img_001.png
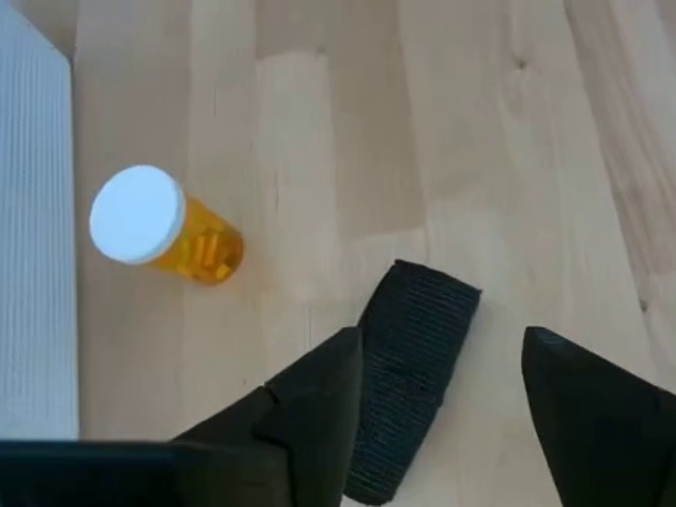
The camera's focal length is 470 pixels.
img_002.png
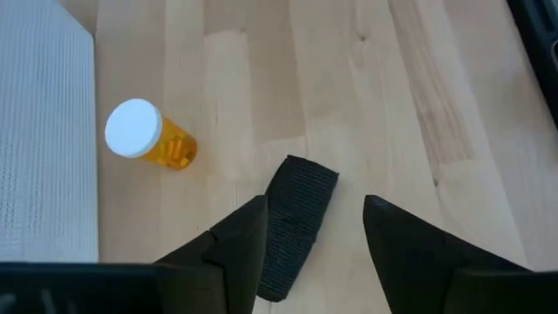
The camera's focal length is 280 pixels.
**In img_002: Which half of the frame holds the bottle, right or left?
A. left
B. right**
A

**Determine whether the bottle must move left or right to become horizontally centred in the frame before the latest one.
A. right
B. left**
A

